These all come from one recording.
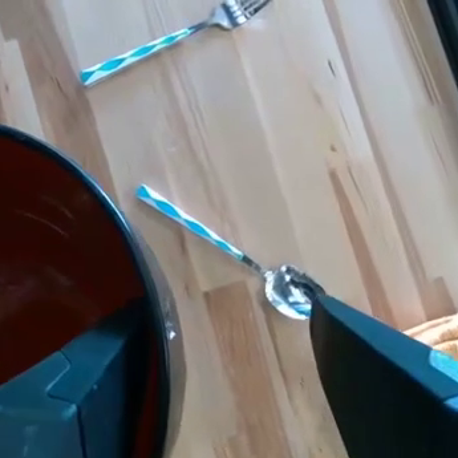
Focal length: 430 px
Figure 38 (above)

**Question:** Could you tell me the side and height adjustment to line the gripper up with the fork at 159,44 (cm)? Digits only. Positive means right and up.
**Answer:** (-4.4, 8.2)

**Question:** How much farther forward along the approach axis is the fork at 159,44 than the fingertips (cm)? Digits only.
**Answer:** 31.5

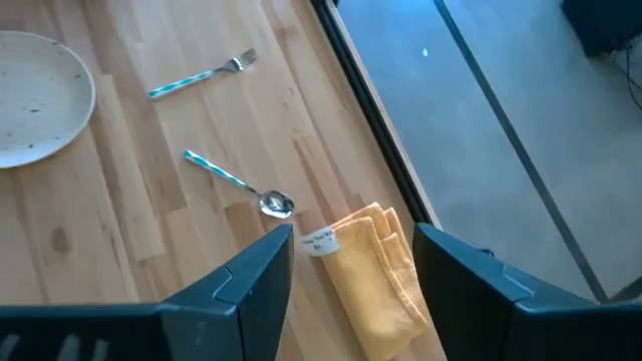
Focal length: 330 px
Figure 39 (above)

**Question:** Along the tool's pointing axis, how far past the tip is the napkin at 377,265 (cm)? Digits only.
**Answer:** 30.6

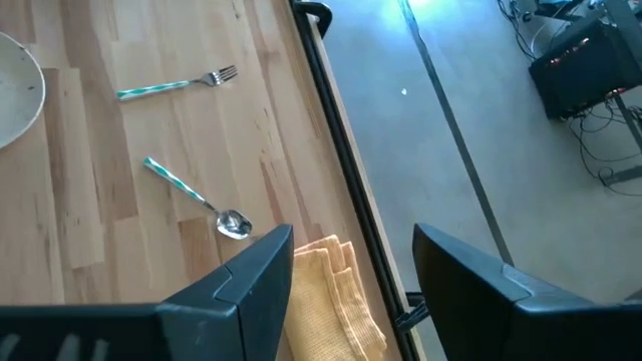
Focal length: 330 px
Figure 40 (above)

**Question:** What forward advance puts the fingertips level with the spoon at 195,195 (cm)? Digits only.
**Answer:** 33.0

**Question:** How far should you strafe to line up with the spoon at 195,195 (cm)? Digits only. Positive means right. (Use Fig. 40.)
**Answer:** -19.8

